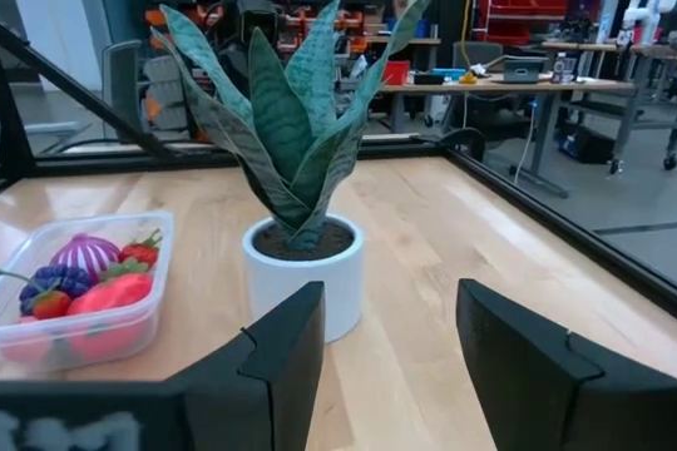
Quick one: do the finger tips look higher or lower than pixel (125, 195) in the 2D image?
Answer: lower
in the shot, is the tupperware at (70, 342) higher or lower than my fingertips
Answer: lower
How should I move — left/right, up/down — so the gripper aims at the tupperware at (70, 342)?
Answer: 200 mm left, 113 mm down
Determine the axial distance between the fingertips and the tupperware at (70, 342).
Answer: 131 mm
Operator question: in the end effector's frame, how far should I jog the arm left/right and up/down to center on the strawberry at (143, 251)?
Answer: 199 mm left, 94 mm down
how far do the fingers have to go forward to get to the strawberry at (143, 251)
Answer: 241 mm
